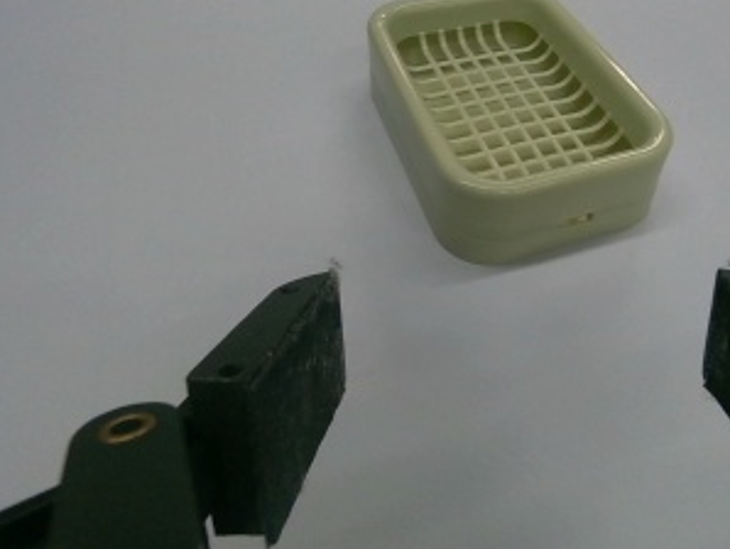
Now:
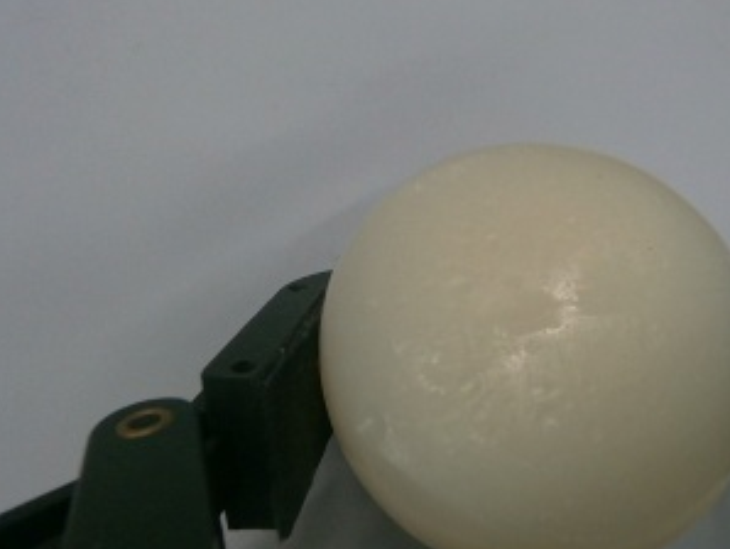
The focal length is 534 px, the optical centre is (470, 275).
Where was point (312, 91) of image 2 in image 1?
out of view
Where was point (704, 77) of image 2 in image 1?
out of view
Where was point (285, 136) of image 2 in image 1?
out of view
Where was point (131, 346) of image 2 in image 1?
out of view
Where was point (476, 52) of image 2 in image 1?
out of view
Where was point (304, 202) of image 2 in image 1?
out of view
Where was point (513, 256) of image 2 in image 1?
out of view
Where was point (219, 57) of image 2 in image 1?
out of view
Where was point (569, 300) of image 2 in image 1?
out of view
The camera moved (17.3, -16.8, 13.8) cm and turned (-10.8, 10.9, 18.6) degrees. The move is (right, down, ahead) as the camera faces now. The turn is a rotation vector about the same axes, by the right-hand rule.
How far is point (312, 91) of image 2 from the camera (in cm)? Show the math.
Match in image 1: out of view, so can't triangulate
Depth by eye ≈ 13.5 cm
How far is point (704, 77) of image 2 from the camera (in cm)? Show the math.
Match in image 1: out of view, so can't triangulate
Depth by eye ≈ 14.3 cm
